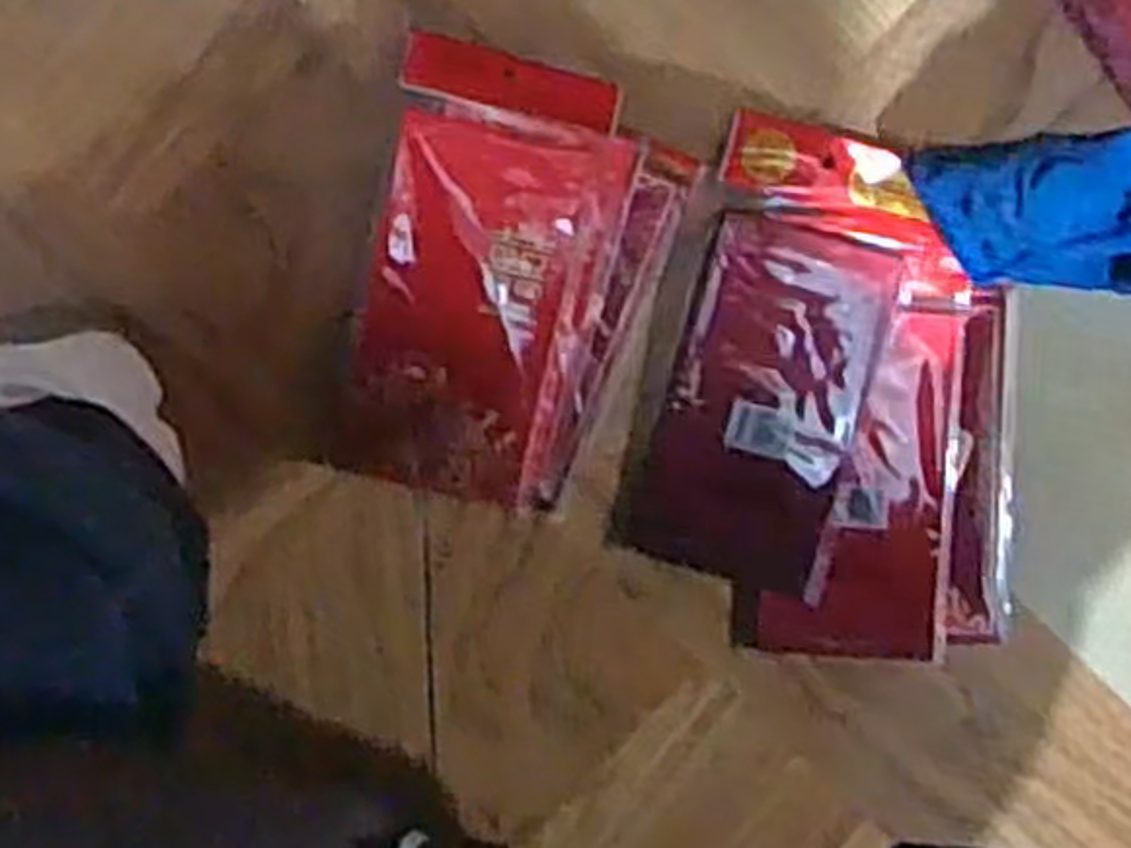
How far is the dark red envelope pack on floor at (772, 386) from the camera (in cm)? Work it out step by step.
Opposite edges: (888, 151), (756, 588)
Actual span ~ 21.1 cm
Span in pixels = sqrt((888 - 756)**2 + (588 - 151)**2) = 457 px
Focal length ~ 1440 px
Distance from the camera = focal length * actual span / span in pixels = 1440 * 21.1 / 457 = 66.5 cm
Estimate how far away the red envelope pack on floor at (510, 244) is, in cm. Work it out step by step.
Opposite edges: (536, 61), (447, 493)
Actual span ~ 20.2 cm
Span in pixels = sqrt((536 - 447)**2 + (493 - 61)**2) = 441 px
Distance from the camera = focal length * actual span / span in pixels = 1440 * 20.2 / 441 = 66.0 cm
